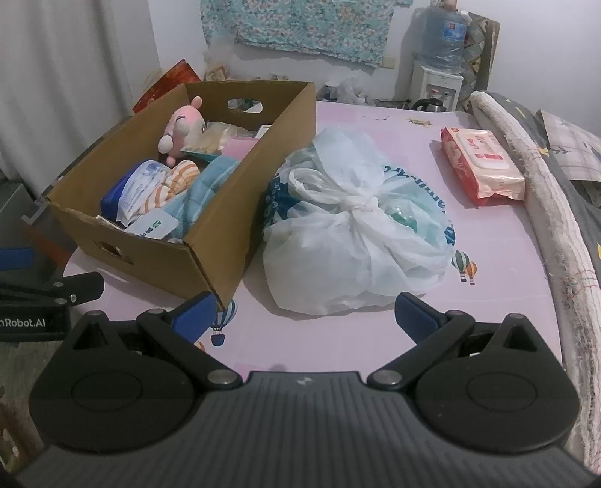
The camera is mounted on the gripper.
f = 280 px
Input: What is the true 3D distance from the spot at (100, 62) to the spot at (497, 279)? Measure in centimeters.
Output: 187 cm
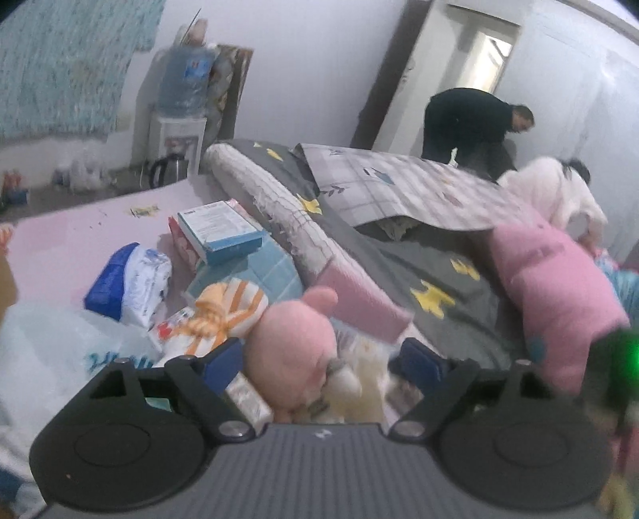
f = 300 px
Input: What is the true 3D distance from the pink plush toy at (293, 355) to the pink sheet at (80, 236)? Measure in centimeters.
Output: 39 cm
